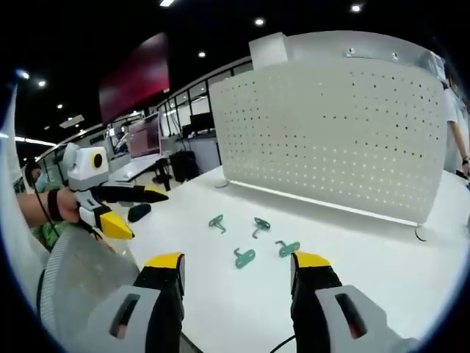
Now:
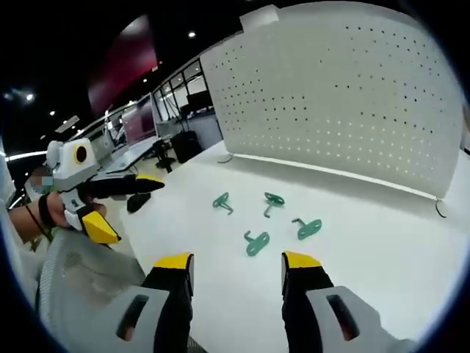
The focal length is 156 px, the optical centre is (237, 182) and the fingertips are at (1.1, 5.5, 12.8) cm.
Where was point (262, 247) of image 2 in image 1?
[249, 262]
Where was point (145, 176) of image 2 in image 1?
[152, 188]
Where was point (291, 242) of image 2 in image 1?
[274, 258]
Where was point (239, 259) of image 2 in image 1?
[228, 271]
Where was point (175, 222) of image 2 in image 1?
[173, 236]
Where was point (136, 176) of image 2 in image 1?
[145, 188]
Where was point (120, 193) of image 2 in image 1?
[128, 200]
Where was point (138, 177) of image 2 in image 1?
[146, 189]
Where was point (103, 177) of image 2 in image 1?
[114, 184]
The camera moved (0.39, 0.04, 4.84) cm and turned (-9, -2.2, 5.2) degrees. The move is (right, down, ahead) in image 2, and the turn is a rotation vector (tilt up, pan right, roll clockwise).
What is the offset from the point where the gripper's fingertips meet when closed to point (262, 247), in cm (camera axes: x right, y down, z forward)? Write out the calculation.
Same point in image 1: (249, 262)
Lens distortion: too large to triangulate
Depth by eye ≈ 22.0 cm
Right of the camera ≈ 3.8 cm
Down from the camera ≈ 10.0 cm
Offset = (right, down, depth) − fingertips = (3.8, 10.0, 22.0) − (1.1, 5.5, 12.8) = (2.7, 4.5, 9.2) cm
If I closed now, would that point be between the fingertips? no
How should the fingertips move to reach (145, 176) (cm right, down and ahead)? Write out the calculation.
Same point in image 1: (152, 188)
Lens distortion: too large to triangulate
Depth by eye ≈ 21.3 cm
Right of the camera ≈ -14.5 cm
Down from the camera ≈ -0.9 cm
Offset = (right, down, depth) − fingertips = (-14.5, -0.9, 21.3) − (1.1, 5.5, 12.8) = (-15.6, -6.4, 8.5) cm
If I closed now, would that point be between the fingertips? no
